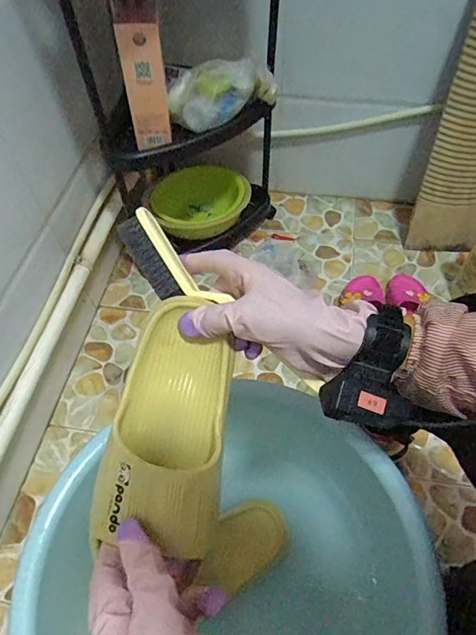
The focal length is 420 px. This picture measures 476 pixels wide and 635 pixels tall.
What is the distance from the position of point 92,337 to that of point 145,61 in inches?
22.64

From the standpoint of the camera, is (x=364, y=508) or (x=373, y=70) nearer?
(x=364, y=508)

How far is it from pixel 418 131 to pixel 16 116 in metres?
0.796

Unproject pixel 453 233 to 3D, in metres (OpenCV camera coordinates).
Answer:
(0.516, -0.202, 1.008)

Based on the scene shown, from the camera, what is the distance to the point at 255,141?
1047 mm

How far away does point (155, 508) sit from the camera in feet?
0.982

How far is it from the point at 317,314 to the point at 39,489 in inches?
28.42

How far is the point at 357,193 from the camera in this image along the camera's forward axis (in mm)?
1134

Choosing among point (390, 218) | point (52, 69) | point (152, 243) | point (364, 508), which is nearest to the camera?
point (152, 243)

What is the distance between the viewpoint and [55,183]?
0.788 m

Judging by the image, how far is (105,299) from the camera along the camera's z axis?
1.026 meters

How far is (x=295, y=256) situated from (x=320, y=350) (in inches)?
29.39

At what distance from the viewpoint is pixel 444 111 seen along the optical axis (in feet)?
2.898

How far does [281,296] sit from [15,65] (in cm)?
60.7

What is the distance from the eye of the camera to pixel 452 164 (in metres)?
0.938

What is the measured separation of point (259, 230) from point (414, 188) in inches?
16.08

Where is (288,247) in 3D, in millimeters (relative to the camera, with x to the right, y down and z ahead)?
(128, -177, 1075)

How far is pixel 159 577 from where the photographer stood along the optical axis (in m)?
0.266

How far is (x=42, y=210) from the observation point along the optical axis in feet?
2.502

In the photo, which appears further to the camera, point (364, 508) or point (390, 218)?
point (390, 218)

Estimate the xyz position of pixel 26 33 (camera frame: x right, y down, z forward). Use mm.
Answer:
(-318, -428, 663)

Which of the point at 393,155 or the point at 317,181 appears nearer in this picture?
the point at 393,155

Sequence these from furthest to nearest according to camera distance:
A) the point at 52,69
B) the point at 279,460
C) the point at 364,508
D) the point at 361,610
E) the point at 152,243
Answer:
the point at 52,69, the point at 279,460, the point at 364,508, the point at 361,610, the point at 152,243
